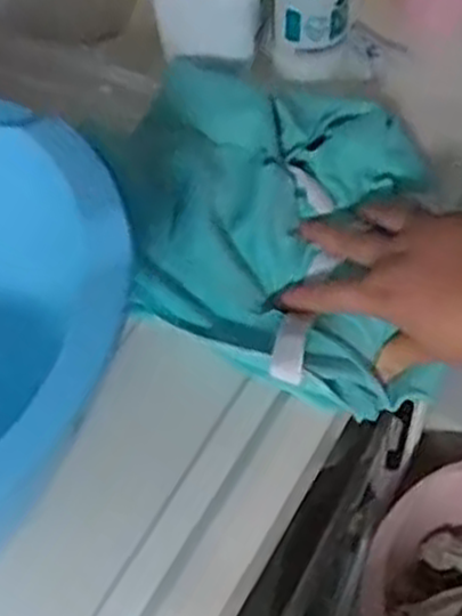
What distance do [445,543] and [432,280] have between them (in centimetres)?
91.8

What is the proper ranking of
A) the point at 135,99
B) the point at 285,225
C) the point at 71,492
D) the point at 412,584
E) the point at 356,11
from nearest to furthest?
1. the point at 71,492
2. the point at 285,225
3. the point at 135,99
4. the point at 356,11
5. the point at 412,584

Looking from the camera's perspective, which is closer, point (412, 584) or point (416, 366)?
point (416, 366)

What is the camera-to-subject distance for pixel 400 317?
1.788 ft

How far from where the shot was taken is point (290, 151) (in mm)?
663

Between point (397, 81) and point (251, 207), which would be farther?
point (397, 81)

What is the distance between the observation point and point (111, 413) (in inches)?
22.57

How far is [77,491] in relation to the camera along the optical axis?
562mm

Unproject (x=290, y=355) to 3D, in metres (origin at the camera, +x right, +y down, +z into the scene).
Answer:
(0.037, 0.029, 0.545)

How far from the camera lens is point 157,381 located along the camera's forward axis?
578 mm

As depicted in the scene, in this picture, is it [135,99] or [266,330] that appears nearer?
[266,330]

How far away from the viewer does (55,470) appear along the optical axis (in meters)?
0.550

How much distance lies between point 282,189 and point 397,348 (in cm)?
13.9

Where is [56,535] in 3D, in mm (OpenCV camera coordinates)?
(-113, 146, 558)

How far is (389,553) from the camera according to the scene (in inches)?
52.75

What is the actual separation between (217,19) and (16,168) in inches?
8.58

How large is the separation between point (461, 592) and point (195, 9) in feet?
3.218

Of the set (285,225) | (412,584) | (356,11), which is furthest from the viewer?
(412,584)

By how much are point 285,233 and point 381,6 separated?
0.314 meters

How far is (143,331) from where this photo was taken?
0.569 m

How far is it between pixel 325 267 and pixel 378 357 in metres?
0.071

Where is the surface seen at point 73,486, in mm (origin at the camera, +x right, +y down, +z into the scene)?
(-101, 115, 560)

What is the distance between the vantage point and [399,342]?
0.578m
